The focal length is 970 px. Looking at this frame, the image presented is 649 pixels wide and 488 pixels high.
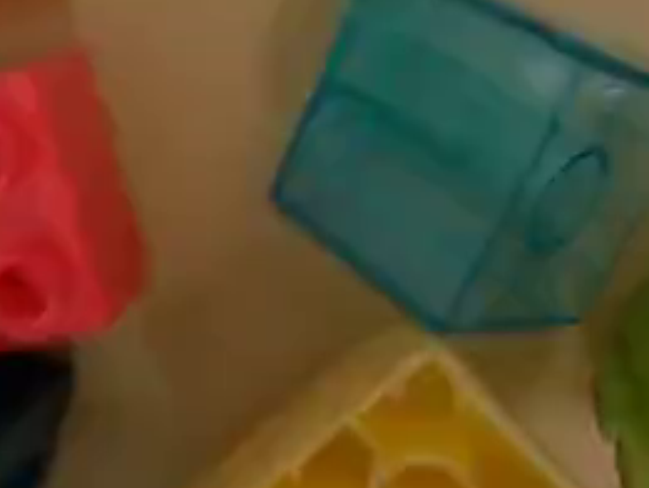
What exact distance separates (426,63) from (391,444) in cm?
4.5

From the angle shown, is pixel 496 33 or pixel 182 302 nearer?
pixel 496 33

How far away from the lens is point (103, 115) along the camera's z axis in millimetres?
127

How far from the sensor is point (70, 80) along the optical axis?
0.387ft

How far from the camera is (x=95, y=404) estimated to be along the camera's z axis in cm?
14.4

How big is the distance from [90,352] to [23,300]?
27 millimetres

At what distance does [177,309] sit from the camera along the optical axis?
0.139 metres

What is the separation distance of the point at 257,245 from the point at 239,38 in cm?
2.8

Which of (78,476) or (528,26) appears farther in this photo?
(78,476)

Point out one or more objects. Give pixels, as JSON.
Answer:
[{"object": "clear teal block", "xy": [481, 148]}]

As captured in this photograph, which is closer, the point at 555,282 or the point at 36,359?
the point at 555,282

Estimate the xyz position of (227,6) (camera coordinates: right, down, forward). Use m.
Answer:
(-0.013, -0.031, 0.126)

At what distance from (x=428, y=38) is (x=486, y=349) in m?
0.047

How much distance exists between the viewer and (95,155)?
122 mm

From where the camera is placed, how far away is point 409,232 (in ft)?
0.371

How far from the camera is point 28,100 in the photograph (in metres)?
0.111

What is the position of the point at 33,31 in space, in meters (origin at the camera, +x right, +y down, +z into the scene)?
(-0.039, -0.028, 0.127)

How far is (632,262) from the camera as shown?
0.131 meters
